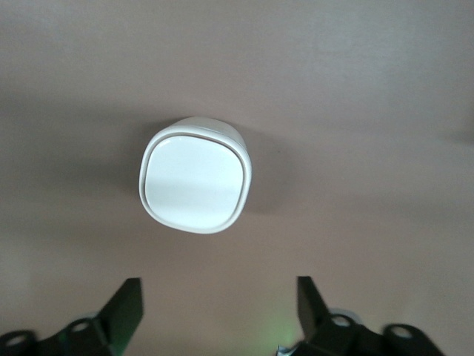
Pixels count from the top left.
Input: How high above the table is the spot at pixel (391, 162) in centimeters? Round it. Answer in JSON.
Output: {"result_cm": 0}
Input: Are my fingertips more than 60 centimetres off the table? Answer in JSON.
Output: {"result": false}
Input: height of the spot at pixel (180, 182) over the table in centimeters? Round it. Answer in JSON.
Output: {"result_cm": 14}
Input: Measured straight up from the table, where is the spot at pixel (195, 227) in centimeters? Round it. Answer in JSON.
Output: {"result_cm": 14}
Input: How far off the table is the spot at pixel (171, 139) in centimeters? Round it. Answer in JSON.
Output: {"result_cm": 14}
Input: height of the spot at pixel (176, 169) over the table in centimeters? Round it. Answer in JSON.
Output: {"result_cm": 14}
